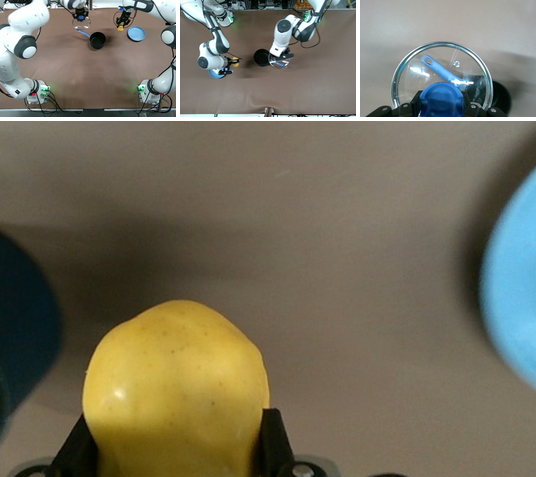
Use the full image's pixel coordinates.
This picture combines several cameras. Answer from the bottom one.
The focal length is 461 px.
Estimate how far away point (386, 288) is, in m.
0.288
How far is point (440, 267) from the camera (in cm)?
27.5
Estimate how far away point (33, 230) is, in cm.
32.6
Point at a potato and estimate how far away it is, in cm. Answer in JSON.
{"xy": [173, 404], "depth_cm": 12.8}
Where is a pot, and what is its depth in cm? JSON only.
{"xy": [6, 321], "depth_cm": 28.8}
